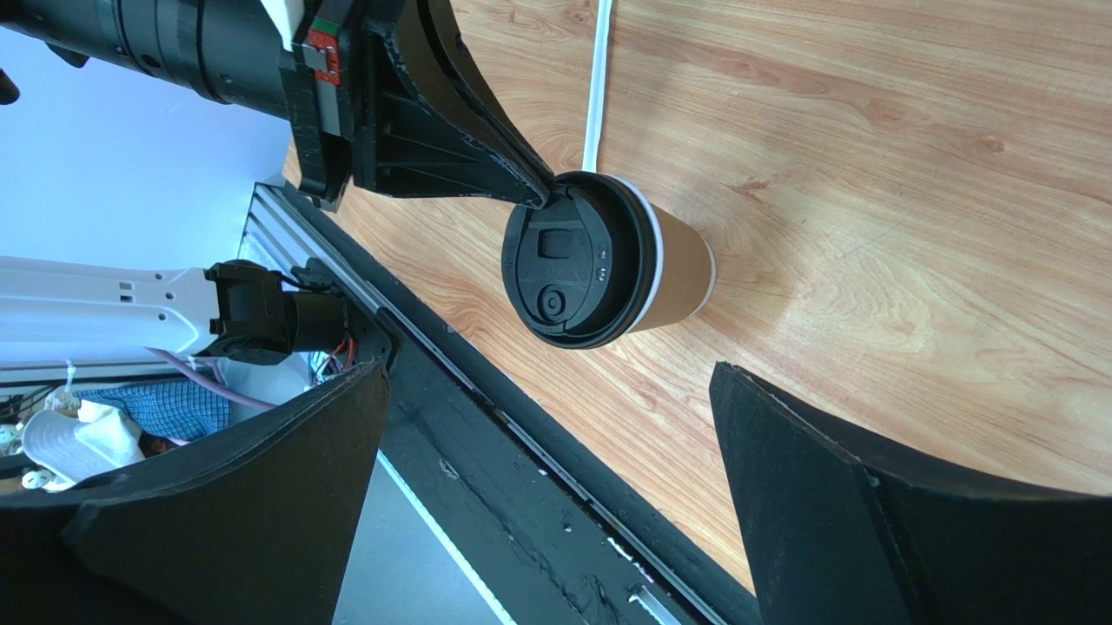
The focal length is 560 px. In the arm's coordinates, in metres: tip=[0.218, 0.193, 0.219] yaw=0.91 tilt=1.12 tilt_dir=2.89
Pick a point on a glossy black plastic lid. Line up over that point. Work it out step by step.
Glossy black plastic lid: at (569, 260)
Where the gripper would land: (789, 365)
Error right in the picture: about -0.065 m
Error up in the picture: about 0.051 m
Picture right, in the arm's axes = (cos(yaw), sin(yaw)) = (cos(0.91), sin(0.91)) = (0.614, 0.790)
Picture up, in the arm's axes = (-sin(yaw), cos(yaw)) = (-0.790, 0.614)
Move = error right * picture right + error up * picture up = -0.065 * (0.614, 0.790) + 0.051 * (-0.790, 0.614) = (-0.080, -0.020) m
Target = tip + move = (0.218, 0.193) + (-0.080, -0.020) = (0.138, 0.173) m
Length of the move = sqrt((-0.080)^2 + (-0.020)^2) = 0.082 m
Lined up to begin with (within 0.02 m)? 0.082 >= 0.02, so no
